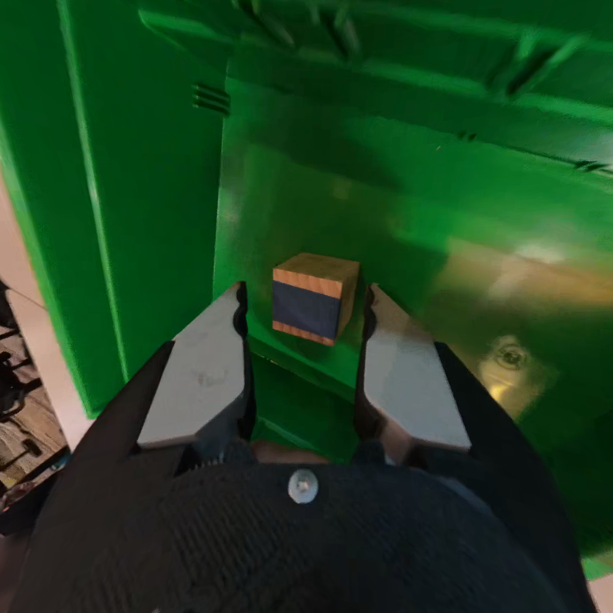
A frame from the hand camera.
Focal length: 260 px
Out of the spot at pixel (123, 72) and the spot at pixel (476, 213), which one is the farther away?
The spot at pixel (476, 213)
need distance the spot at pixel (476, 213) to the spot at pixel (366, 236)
2.1 inches
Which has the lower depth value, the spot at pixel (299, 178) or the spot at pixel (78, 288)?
The spot at pixel (78, 288)
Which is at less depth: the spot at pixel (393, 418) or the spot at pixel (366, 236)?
The spot at pixel (393, 418)
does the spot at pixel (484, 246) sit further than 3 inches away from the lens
Yes
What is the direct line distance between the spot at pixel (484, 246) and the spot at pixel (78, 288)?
7.9 inches
